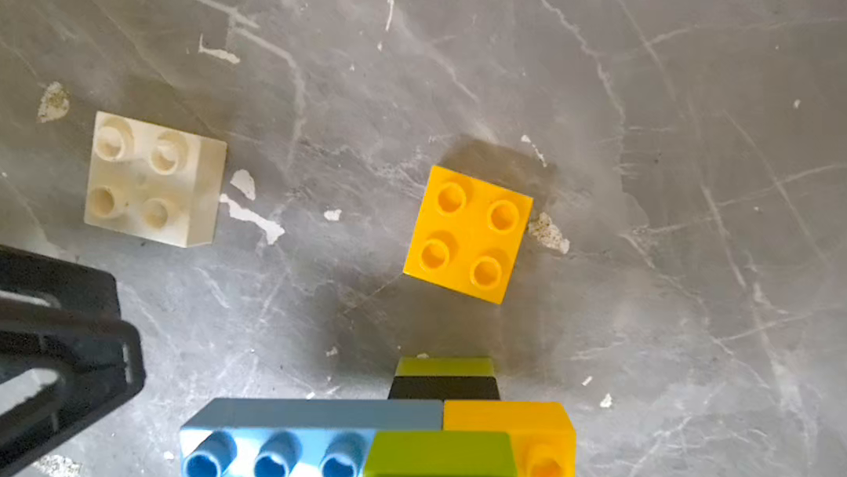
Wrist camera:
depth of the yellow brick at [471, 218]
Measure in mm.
157 mm
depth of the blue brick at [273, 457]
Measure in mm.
129 mm
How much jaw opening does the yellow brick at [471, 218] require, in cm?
3 cm
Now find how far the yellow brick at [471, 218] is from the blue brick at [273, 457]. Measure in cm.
8 cm
